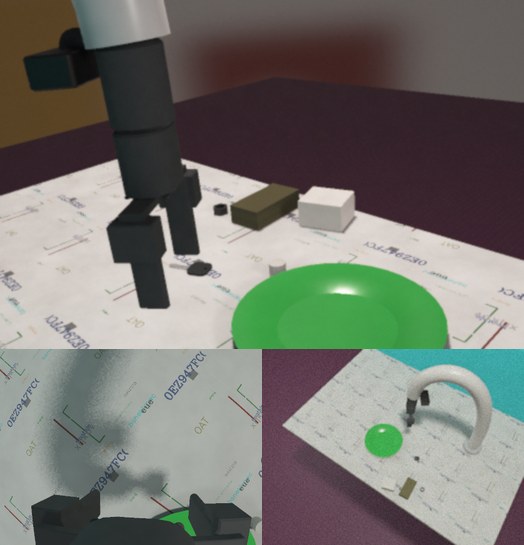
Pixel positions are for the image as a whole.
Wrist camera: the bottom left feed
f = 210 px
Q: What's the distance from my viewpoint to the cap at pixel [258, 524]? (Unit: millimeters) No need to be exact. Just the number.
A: 213
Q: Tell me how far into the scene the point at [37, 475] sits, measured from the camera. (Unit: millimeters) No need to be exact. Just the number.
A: 261
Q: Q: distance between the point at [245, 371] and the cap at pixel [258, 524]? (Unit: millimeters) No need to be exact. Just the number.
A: 202
